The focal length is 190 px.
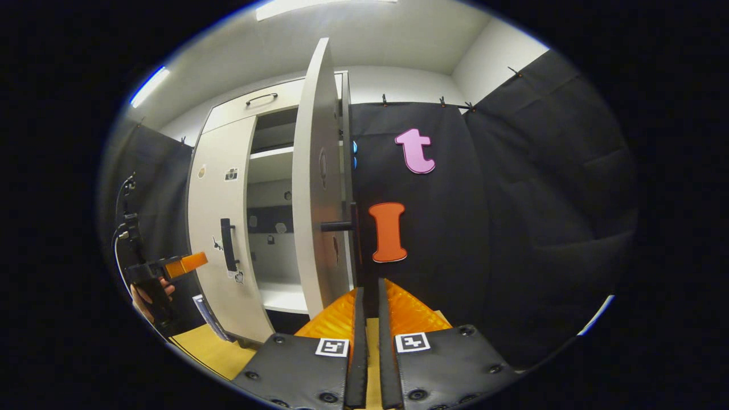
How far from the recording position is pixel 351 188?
0.363m

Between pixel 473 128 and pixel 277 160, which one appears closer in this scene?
pixel 277 160

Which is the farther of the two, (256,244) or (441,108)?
(441,108)

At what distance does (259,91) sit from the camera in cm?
41.1

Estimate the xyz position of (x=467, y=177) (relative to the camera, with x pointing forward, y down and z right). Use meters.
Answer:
(0.801, -0.179, 0.518)

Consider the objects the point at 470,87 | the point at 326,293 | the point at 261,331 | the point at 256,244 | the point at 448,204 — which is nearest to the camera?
the point at 326,293

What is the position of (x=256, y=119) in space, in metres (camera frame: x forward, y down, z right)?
(0.400, -0.297, -0.320)

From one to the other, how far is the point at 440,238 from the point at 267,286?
755mm

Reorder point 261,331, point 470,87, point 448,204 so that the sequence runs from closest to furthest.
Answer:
point 261,331 < point 448,204 < point 470,87

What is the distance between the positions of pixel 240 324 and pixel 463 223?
100.3 centimetres

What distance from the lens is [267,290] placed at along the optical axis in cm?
48.3

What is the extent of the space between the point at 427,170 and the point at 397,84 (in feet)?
4.098

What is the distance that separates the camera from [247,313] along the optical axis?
1.134 feet

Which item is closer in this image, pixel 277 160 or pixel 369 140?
pixel 277 160

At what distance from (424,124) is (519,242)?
0.842 m

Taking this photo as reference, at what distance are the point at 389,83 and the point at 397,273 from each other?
1783 millimetres

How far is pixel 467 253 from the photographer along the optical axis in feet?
2.468

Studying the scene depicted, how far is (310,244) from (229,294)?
0.467 m

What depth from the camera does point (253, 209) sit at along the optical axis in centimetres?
63.8

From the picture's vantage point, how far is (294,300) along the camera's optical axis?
16.90 inches

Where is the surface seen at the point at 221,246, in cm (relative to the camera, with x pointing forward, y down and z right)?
(35.6, 11.1, -37.5)

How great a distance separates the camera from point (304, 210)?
0.134m

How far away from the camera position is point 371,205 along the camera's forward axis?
2.699ft
